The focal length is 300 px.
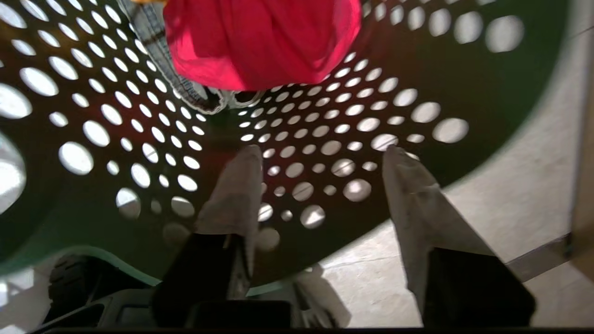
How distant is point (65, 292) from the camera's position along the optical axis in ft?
1.570

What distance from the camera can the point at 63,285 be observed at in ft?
1.599

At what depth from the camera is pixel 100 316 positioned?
0.374 m

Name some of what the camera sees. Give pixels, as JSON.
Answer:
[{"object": "denim hem", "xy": [162, 60]}]
